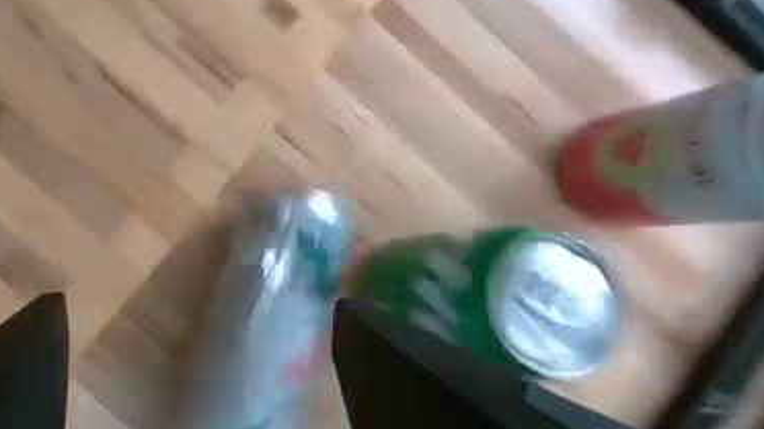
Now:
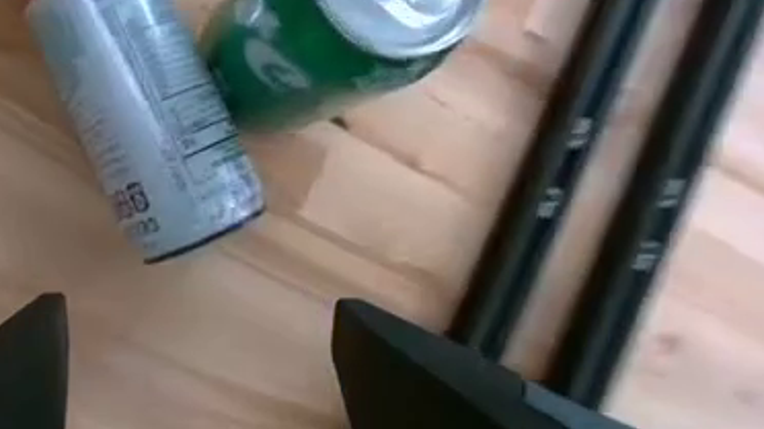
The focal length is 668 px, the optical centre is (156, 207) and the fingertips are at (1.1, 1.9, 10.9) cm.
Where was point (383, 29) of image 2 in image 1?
[533, 348]
